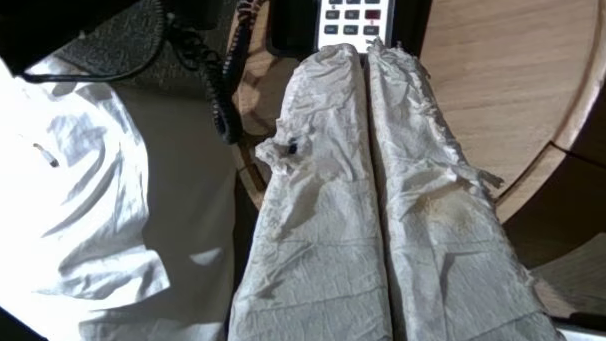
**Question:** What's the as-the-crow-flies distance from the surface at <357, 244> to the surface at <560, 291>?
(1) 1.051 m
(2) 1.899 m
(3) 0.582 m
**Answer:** (1) 1.051 m

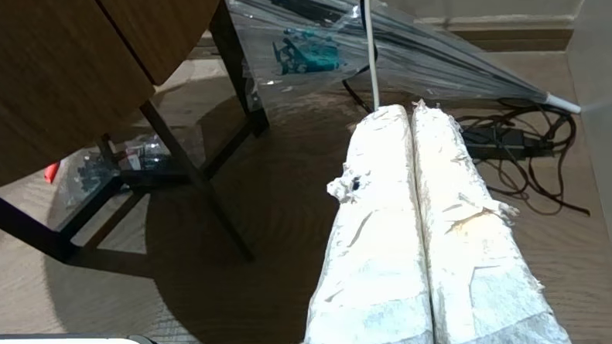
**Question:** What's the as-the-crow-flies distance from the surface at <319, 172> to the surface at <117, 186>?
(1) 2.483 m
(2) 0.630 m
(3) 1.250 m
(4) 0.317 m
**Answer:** (4) 0.317 m

